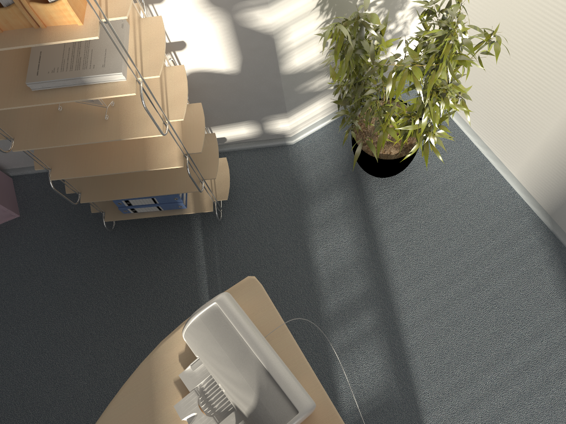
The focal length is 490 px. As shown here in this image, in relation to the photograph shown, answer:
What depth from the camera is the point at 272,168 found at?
260cm

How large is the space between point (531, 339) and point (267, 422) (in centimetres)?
141

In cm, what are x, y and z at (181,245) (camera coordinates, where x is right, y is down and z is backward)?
(-52, 17, -249)

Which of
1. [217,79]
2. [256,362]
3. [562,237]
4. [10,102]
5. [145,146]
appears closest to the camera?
[256,362]

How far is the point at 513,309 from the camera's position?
2220 millimetres

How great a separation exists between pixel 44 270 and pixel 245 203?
109 cm

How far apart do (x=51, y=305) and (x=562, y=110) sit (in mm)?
2457

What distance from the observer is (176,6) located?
1.72m

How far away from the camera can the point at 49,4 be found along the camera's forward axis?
1.21m

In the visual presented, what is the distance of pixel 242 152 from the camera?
265 cm

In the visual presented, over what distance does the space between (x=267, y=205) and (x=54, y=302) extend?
1.17 m

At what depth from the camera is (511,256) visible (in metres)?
2.31

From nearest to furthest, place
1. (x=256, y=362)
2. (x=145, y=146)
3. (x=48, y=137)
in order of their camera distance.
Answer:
(x=256, y=362)
(x=48, y=137)
(x=145, y=146)

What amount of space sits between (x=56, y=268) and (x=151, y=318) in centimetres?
59

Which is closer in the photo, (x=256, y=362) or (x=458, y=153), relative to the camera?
(x=256, y=362)

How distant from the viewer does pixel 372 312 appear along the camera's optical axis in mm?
2279

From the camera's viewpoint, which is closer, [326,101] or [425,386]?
[425,386]

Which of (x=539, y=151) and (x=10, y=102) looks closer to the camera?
(x=10, y=102)

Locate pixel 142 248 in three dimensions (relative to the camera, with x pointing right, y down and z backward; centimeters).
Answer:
(-72, 19, -251)

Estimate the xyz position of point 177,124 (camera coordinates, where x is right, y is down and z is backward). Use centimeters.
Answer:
(-43, -36, -201)

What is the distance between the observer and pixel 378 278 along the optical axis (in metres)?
2.33

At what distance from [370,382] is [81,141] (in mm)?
1554

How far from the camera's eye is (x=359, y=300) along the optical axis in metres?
2.30
